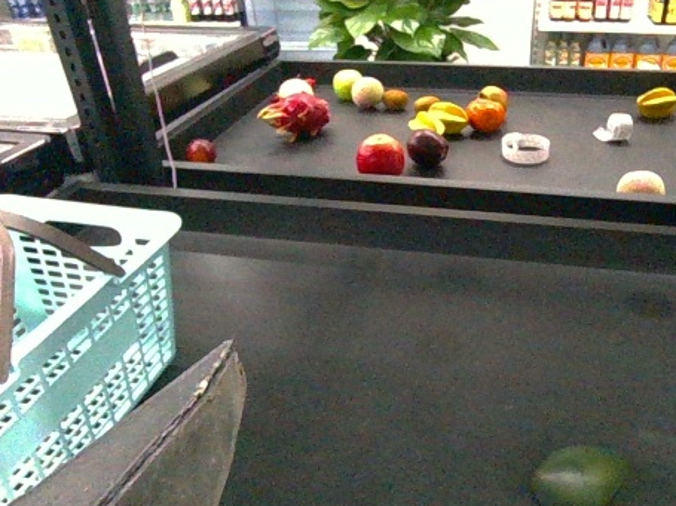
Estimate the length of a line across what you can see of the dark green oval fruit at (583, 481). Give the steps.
True size: about 6.6 cm
Opposite edges: (550, 455), (609, 502)
Size in the image = sqrt((609 - 550)^2 + (502 - 455)^2) = 75 px
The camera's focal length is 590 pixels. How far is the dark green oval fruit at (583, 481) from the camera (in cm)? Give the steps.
Depth = focal length * true size / size in the image = 590 * 6.6 / 75 = 51.9 cm
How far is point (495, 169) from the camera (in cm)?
117.1
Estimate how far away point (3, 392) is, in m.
0.420
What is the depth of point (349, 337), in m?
0.761
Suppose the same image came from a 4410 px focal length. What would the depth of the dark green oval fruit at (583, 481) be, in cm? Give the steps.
Depth = focal length * true size / size in the image = 4410 * 6.6 / 75 = 388.1 cm
